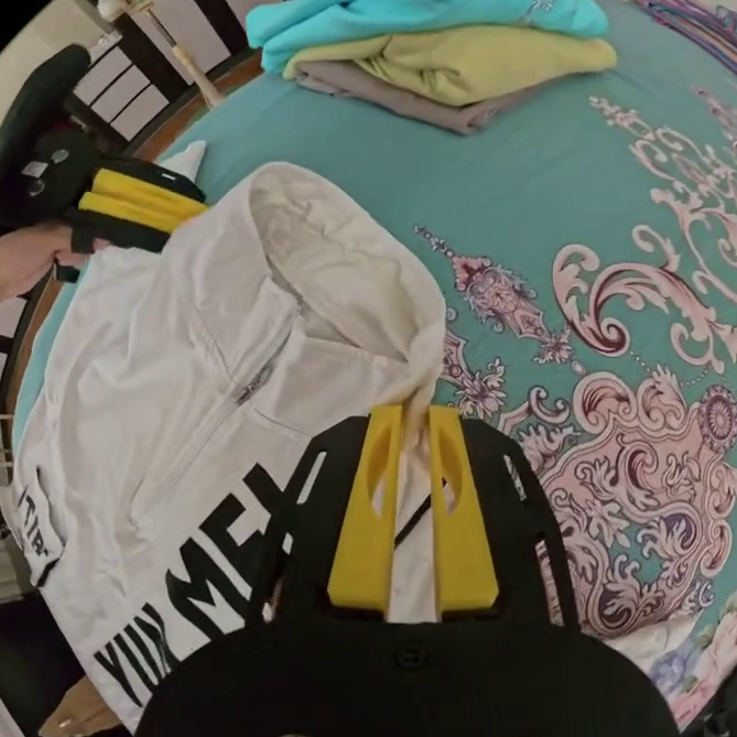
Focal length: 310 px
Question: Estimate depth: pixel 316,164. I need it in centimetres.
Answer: About 27.5 cm

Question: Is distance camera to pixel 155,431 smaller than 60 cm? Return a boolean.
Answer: True

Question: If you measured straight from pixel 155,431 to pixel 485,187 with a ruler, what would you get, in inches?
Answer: About 13.6 in

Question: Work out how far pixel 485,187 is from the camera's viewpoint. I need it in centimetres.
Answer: About 22.5 cm

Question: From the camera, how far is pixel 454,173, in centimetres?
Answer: About 23.6 cm

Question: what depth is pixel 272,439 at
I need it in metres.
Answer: About 0.207 m

